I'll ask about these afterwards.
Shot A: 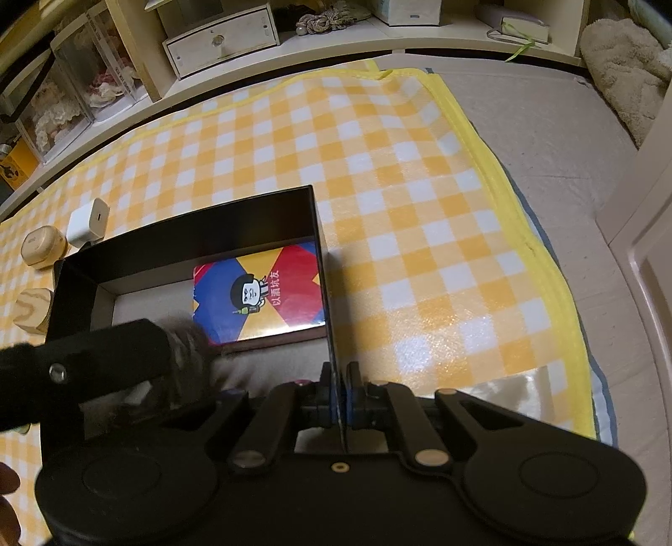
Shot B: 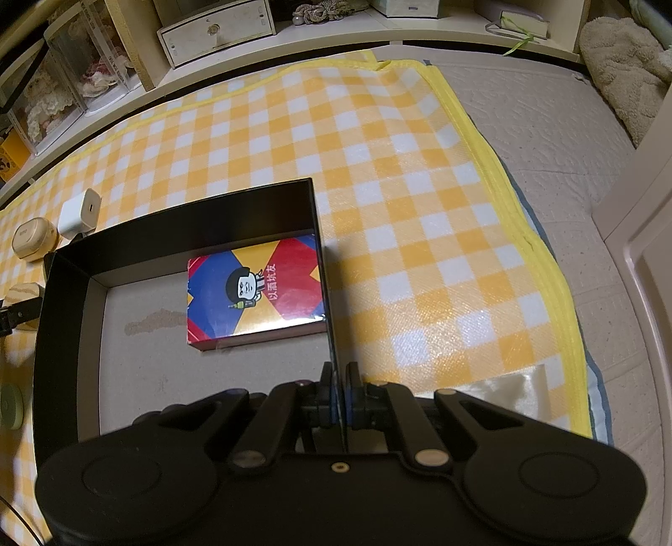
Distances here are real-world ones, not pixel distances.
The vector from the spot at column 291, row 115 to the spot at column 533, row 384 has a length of 28 centimetres.
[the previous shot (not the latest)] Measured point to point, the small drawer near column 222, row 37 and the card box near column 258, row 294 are 43 centimetres apart.
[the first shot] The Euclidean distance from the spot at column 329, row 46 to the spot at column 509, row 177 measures 30 centimetres.
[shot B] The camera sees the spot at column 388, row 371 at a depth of 17 centimetres.
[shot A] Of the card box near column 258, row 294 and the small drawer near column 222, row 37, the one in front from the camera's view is the card box.
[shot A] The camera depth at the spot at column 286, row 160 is 25 centimetres.
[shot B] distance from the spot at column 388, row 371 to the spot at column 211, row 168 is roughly 22 centimetres
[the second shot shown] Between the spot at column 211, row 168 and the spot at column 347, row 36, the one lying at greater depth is the spot at column 347, row 36.
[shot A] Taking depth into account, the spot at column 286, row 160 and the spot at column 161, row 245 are 13 centimetres apart.
